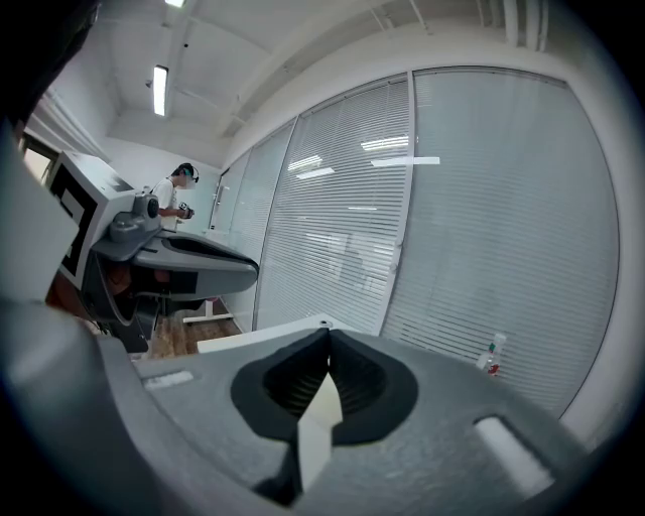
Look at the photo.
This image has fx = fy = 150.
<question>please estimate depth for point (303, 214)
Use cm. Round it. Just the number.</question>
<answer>101</answer>
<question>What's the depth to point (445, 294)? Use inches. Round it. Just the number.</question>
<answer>19</answer>
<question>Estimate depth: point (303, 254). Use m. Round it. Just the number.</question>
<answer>0.97</answer>
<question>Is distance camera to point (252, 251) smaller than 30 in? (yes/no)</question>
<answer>No.</answer>
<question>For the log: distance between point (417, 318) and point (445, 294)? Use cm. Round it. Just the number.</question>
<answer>15</answer>
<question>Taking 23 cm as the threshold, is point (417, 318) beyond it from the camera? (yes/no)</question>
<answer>Yes.</answer>
